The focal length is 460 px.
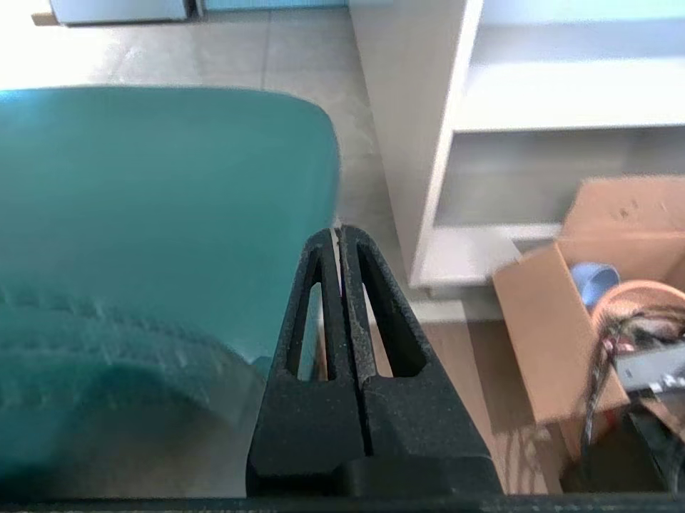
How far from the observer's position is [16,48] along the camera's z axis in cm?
182.3

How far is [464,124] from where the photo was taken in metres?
0.646

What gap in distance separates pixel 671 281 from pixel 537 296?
27.5 centimetres

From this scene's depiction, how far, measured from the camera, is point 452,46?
56.3cm

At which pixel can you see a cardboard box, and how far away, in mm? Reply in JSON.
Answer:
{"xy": [559, 321], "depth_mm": 738}

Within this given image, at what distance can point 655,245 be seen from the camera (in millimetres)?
820

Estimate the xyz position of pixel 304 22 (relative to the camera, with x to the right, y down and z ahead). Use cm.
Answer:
(-16.6, -100.6, 195.2)

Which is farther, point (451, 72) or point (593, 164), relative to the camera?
point (593, 164)

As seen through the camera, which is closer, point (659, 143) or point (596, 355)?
point (596, 355)

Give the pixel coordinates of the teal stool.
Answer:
(95, 199)

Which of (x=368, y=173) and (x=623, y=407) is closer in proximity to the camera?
(x=623, y=407)

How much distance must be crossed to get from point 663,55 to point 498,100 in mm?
309

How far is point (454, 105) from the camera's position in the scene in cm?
60.7

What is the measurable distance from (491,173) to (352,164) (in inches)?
14.84

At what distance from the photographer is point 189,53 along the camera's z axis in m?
1.782

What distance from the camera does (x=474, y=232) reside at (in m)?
0.993

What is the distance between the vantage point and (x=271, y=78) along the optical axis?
1634 millimetres

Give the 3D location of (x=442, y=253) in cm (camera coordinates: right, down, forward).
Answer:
(20.0, -0.7, 95.3)

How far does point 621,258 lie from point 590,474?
0.377 meters
